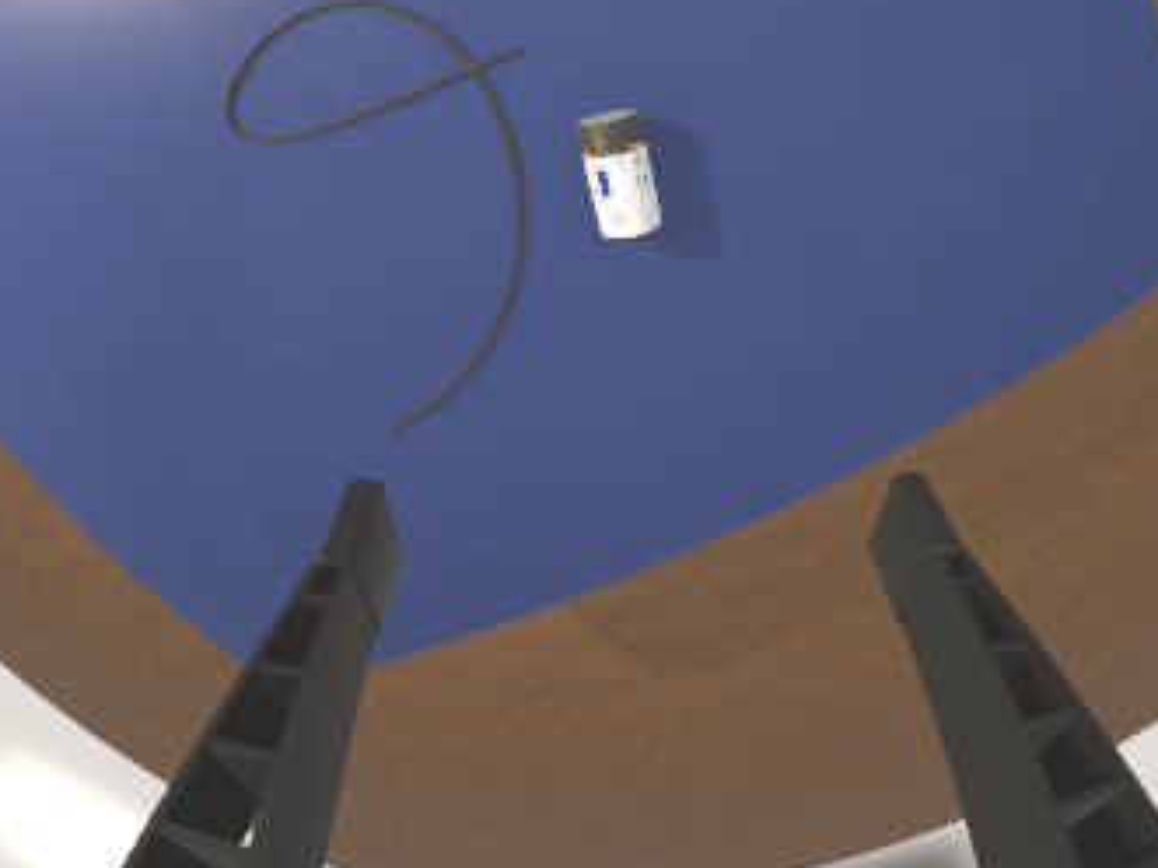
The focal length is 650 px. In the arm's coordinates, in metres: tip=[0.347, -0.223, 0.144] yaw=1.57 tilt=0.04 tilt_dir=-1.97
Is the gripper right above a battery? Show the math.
Battery: at (620, 173)
Going straight down, the gripper lands at: (624, 182)
Gap right in the picture ≈ -0.002 m
Gap up in the picture ≈ 0.004 m
Picture right, in the arm's axes = (cos(yaw), sin(yaw)) = (cos(1.57), sin(1.57)) = (0.001, 1.000)
Picture up, in the arm's axes = (-sin(yaw), cos(yaw)) = (-1.000, 0.001)
Move = gap right × picture right + gap up × picture up = -0.002 × (0.001, 1.000) + 0.004 × (-1.000, 0.001) = (-0.004, -0.002) m
New position = tip + move = (0.347, -0.223) + (-0.004, -0.002) = (0.343, -0.225) m
Distance to move = √((-0.004)² + (-0.002)²) = 0.004 m
Lined up (within 0.02 m)? 0.004 < 0.02, so yes
